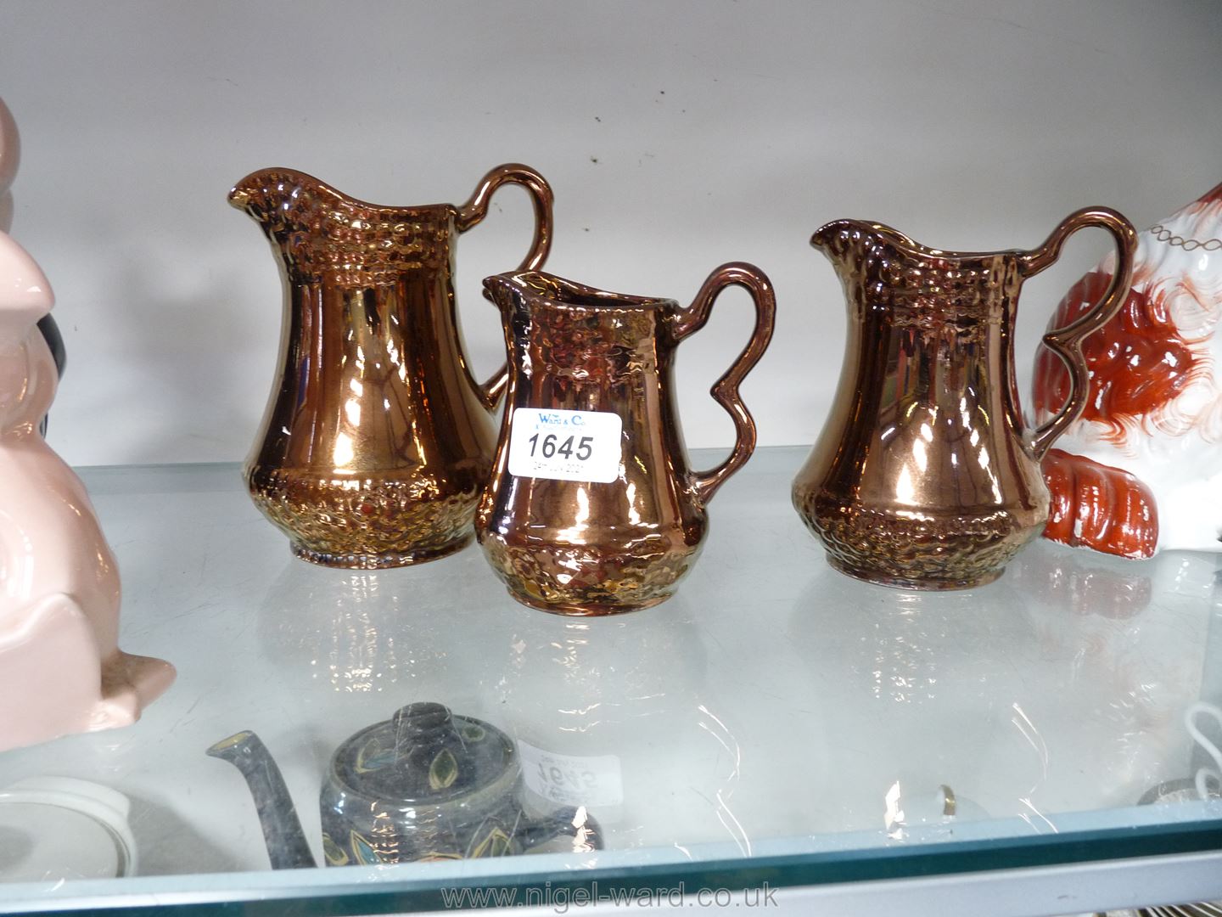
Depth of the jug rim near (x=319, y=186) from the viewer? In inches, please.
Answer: about 24.5 in
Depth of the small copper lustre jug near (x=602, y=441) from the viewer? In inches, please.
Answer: about 23.2 in
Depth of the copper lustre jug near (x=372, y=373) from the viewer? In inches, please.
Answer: about 25.1 in
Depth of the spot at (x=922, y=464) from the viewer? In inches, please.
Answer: about 24.1 in
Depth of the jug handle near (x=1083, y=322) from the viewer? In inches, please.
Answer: about 24.8 in
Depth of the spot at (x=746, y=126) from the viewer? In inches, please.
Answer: about 30.8 in
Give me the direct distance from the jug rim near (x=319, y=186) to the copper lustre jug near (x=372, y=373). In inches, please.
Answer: about 2.9 in
